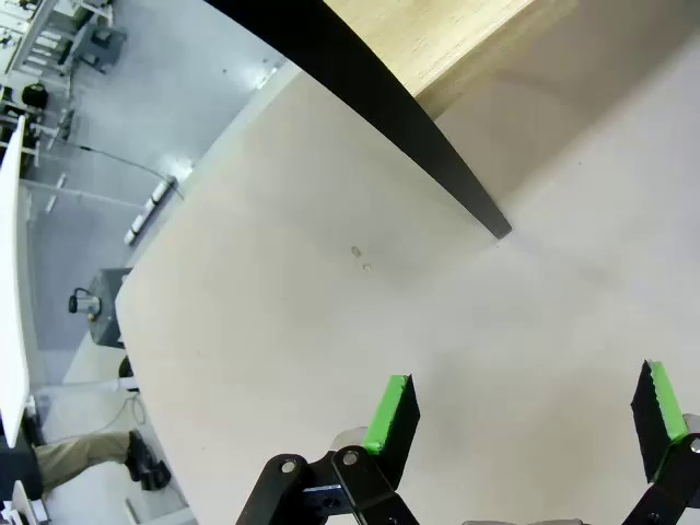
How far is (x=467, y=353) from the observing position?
25.3 cm

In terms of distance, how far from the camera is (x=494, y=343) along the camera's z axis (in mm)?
246

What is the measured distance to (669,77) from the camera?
0.685 ft

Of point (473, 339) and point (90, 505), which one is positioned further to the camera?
point (90, 505)

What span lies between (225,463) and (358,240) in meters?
0.24

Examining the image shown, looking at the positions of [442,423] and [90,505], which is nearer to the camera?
[442,423]

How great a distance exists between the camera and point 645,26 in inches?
8.49

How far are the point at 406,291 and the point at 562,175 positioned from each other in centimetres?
14.0

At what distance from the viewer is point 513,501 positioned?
22.8 centimetres

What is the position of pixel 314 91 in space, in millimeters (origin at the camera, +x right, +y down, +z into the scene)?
(-41, -178, 337)

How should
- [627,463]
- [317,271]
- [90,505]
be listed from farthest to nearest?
1. [90,505]
2. [317,271]
3. [627,463]

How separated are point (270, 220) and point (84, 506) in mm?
1965

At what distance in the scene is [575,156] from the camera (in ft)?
0.78

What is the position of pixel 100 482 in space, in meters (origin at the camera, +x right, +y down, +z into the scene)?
(-1.148, 0.890, 1.330)

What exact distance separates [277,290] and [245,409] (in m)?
0.11

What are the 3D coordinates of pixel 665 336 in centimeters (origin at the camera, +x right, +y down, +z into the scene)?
(20.7, 3.6, 20.7)

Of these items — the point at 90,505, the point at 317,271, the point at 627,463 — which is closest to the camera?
the point at 627,463

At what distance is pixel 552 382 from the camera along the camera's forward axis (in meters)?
0.23

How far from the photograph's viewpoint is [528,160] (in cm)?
24.9

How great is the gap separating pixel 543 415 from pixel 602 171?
172 mm

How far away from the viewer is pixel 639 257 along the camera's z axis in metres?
0.22

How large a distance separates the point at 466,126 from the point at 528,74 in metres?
0.07
